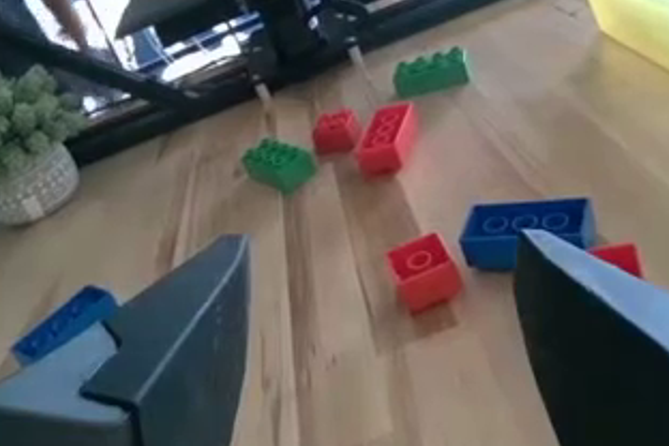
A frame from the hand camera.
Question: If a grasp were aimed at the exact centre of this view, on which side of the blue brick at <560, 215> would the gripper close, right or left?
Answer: Left

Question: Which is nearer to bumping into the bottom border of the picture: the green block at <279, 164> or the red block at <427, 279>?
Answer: The red block

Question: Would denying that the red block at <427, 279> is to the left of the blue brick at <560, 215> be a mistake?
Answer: Yes

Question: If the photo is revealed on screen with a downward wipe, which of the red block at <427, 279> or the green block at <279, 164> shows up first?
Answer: The green block

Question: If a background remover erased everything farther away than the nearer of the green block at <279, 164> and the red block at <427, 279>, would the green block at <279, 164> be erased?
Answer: Yes

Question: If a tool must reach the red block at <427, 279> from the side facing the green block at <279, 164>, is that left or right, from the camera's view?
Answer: Left

